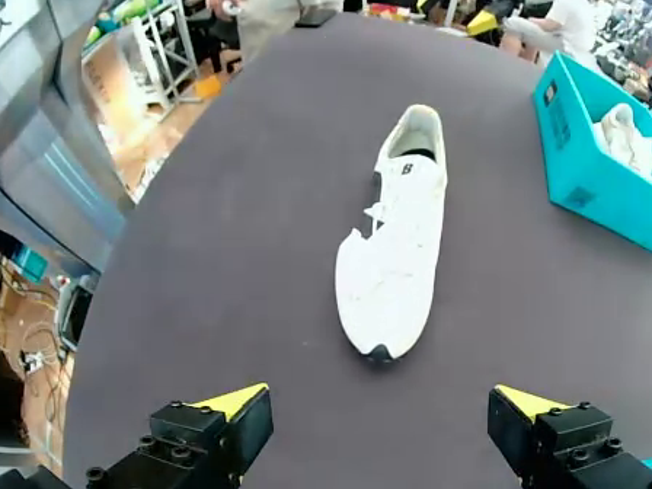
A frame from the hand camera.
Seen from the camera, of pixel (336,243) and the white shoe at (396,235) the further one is pixel (336,243).
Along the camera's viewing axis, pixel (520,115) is fifty-one centimetres out.
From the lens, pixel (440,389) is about twenty-nine centimetres away.
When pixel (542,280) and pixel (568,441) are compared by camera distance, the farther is pixel (542,280).
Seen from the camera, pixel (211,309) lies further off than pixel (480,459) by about ten centimetres.
